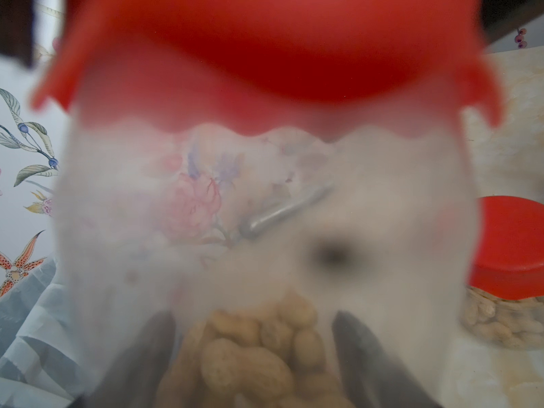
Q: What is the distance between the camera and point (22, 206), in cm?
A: Approx. 35.2 centimetres.
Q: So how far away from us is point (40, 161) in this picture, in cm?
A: Approx. 34.3 centimetres.
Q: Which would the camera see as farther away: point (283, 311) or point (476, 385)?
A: Point (476, 385).
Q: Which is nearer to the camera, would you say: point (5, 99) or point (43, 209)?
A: Point (5, 99).
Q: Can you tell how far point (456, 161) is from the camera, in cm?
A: Approx. 38.4 centimetres.
